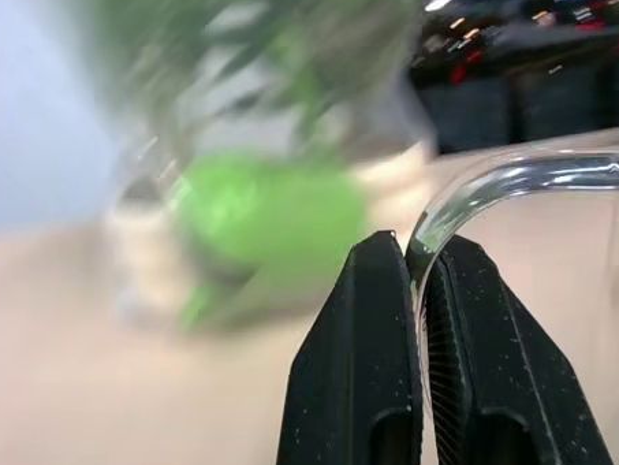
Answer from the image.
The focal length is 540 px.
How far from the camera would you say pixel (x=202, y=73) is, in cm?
23.9 cm
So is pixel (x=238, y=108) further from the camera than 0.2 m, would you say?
Yes
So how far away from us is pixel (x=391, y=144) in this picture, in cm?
29.0 cm
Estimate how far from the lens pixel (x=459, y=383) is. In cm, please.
6.2 cm
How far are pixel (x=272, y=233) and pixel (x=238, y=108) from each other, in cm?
5.9 cm
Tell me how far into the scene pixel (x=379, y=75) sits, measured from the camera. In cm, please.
26.7 cm
